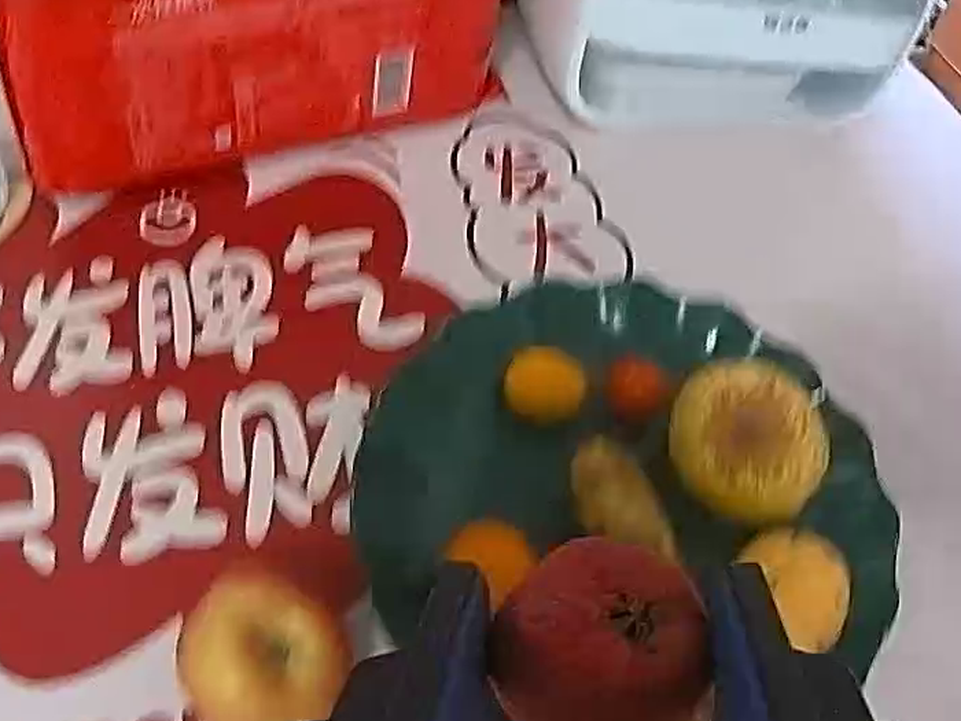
(1) A shout from the camera bounces off each object. Which of the dark red pomegranate or the banana sends its echo back slower?
Solution: the banana
(2) After releasing the large yellow fruit located at (750,437), which way in the camera image should the wrist move to get to the dark red pomegranate, left or right?
Solution: left
(3) If this photo were converted to a disparity image with closer points shown lighter, which would be darker, the dark red pomegranate or the small red fruit located at (637,383)?
Solution: the small red fruit
(4) In a top-to-bottom list of what's in the photo, would the banana be placed ahead of the small red fruit located at (637,383)?
Solution: no
(5) If the dark red pomegranate's image x-coordinate (increasing rightward) were mistakenly reported using the large yellow fruit located at (750,437)'s, would the value be too large or too small?
Solution: too large
